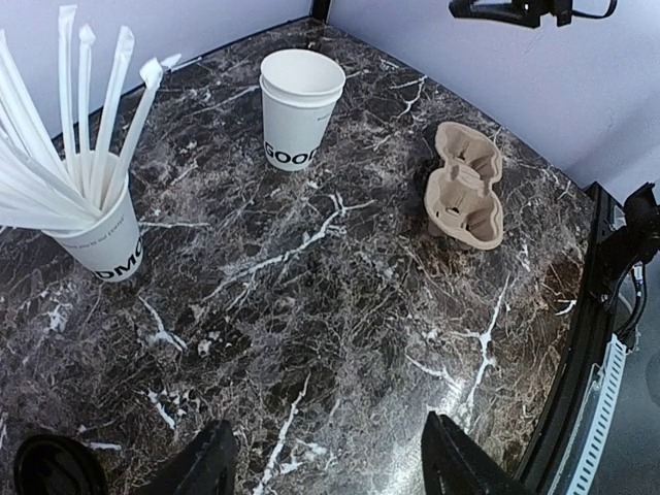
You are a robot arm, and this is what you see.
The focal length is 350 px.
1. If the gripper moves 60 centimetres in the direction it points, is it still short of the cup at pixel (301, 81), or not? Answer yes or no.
no
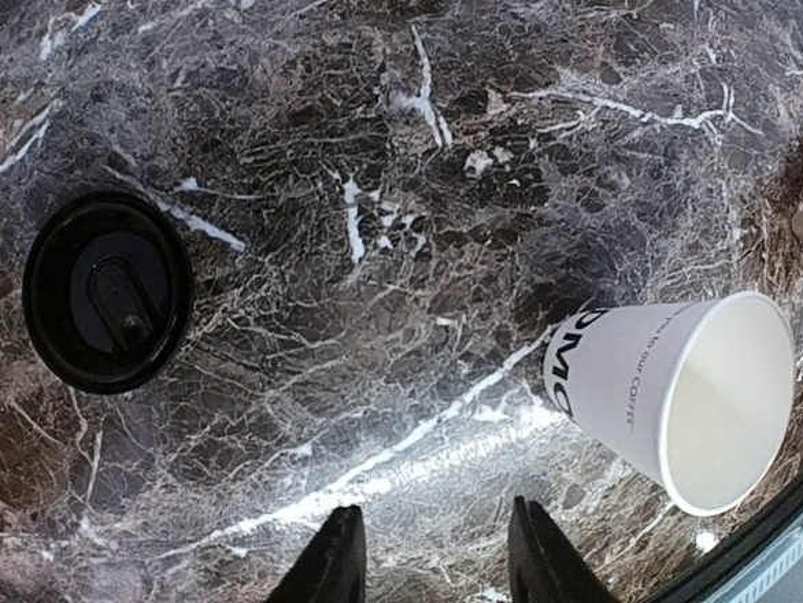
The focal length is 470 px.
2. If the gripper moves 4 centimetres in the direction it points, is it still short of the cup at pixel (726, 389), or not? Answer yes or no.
yes
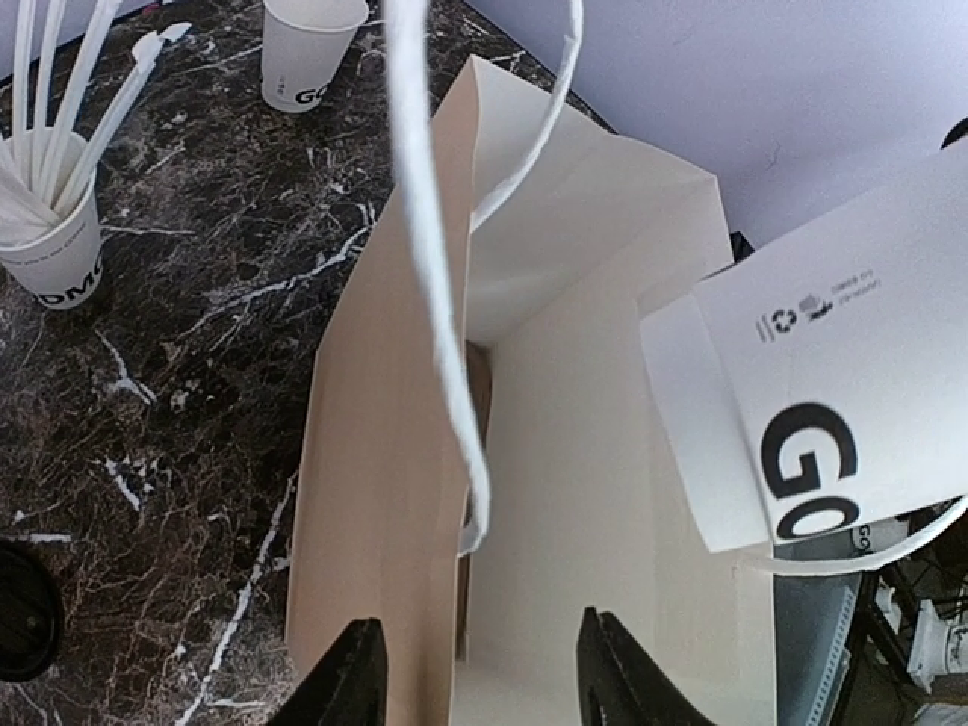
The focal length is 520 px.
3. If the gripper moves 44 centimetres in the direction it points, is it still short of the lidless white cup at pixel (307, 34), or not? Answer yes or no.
no
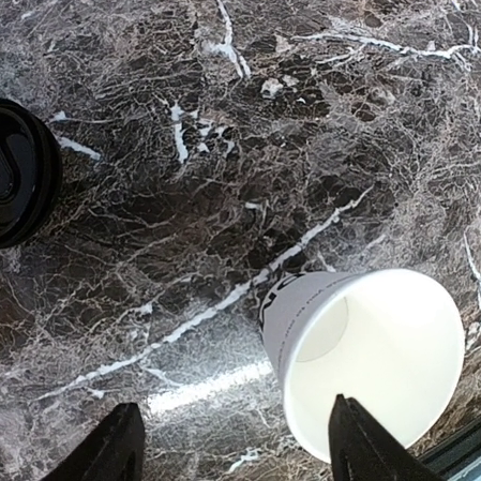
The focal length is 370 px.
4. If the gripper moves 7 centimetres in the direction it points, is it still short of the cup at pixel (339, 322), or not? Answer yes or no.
yes
